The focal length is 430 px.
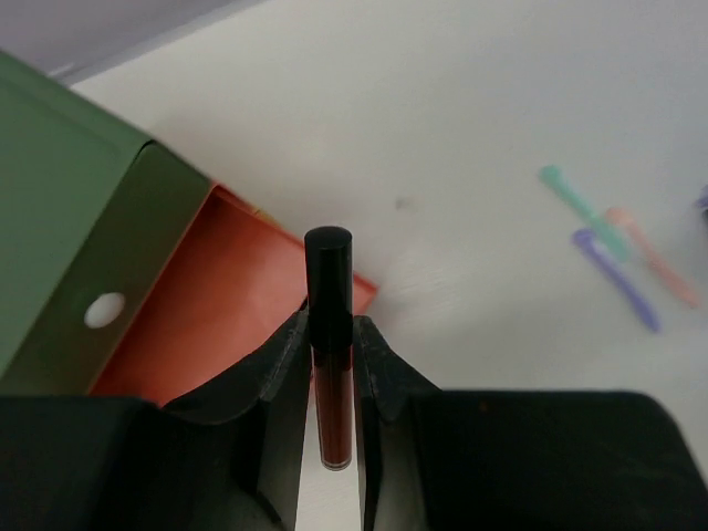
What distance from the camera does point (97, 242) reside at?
0.213m

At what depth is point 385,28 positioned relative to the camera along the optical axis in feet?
1.409

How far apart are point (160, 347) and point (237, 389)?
29.0 cm

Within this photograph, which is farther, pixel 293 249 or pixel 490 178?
pixel 490 178

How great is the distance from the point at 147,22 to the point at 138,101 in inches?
3.94

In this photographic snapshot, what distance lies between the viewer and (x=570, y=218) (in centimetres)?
38.1

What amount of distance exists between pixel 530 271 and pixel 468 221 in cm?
7.0

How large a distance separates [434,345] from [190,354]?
0.674 ft

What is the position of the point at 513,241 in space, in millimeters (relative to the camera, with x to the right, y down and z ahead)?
(147, -28, 386)

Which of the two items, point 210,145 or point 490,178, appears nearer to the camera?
point 490,178

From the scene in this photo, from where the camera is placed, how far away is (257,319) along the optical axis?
13.13 inches

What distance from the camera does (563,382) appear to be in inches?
14.43

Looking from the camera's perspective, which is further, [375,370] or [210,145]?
[210,145]

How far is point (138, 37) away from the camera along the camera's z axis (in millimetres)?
491

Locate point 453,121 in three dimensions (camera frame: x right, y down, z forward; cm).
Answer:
(9.8, -14.3, 40.8)

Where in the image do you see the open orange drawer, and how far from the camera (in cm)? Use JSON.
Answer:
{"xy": [199, 321], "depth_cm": 33.8}

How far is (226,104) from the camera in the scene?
44.5 centimetres

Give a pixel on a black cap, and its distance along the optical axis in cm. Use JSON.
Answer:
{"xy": [329, 266], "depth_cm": 11.8}

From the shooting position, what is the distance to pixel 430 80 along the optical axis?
1.364ft
